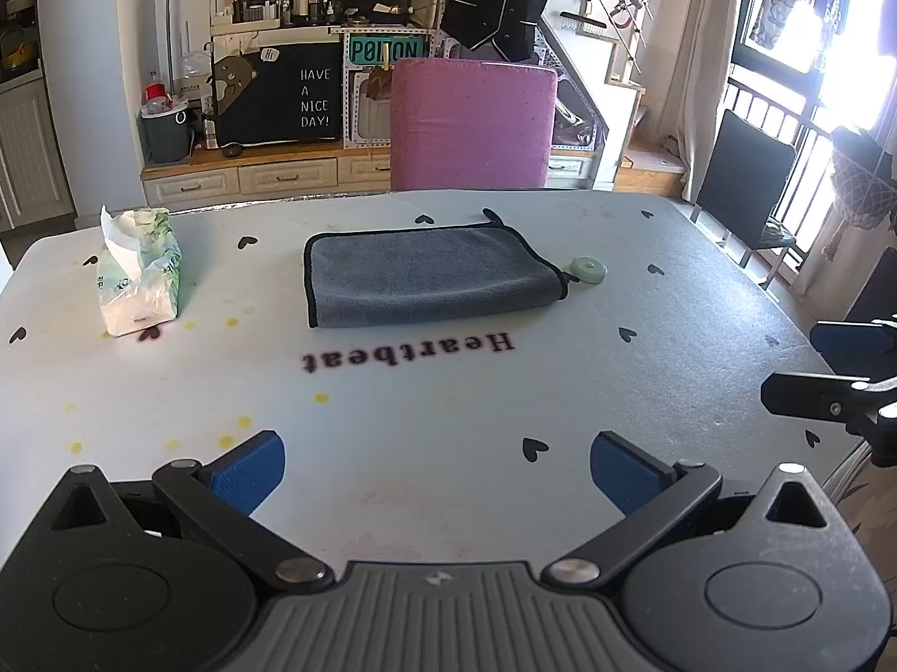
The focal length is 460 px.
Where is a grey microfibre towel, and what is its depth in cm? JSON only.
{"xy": [419, 273], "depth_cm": 55.1}
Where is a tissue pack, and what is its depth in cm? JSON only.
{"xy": [140, 262], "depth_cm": 43.1}
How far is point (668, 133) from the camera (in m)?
2.75
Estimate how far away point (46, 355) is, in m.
0.40
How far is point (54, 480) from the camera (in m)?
0.30
